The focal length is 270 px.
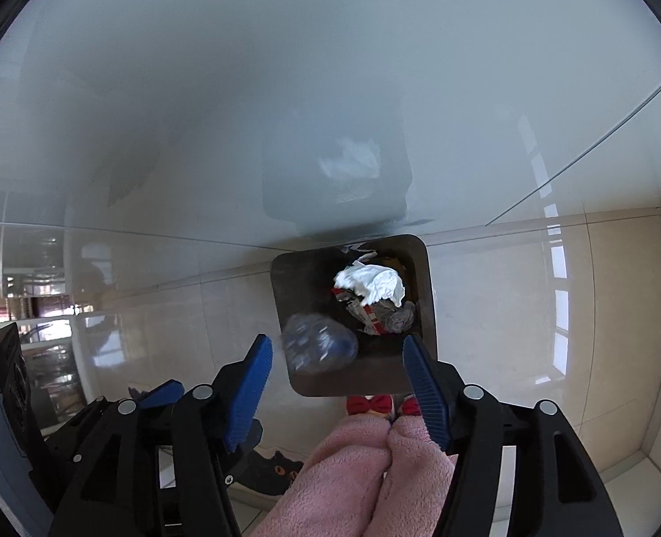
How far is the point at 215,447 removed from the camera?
6.1cm

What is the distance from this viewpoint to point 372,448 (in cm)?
45.7

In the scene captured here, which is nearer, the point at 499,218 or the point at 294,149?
the point at 294,149

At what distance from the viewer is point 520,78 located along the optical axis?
0.064 meters

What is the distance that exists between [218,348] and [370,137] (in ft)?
2.779

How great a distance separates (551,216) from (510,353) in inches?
13.17

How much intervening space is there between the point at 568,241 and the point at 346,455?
69.5 cm

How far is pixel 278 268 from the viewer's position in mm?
346

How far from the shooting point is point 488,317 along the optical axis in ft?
1.803

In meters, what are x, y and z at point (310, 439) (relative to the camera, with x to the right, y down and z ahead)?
(-0.062, 0.520, 0.710)

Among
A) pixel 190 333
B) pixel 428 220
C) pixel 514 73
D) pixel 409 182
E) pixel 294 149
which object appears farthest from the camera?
pixel 190 333

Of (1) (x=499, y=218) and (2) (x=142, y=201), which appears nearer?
(2) (x=142, y=201)

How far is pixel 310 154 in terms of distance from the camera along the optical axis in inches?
5.14

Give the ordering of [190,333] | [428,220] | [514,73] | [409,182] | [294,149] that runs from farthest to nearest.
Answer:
[190,333] > [428,220] > [409,182] > [294,149] > [514,73]

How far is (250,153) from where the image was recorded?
0.118 m

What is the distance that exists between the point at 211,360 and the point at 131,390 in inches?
30.59

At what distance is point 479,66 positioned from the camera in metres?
0.063

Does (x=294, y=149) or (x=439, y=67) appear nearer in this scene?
(x=439, y=67)

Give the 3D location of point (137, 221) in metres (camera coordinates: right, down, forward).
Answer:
(-0.148, -0.037, 0.169)

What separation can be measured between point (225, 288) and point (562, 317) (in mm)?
943

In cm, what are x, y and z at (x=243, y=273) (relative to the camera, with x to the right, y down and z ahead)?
(-25.1, 1.3, 76.1)

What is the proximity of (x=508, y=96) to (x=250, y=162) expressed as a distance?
0.414ft

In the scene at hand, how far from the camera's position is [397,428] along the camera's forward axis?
516mm
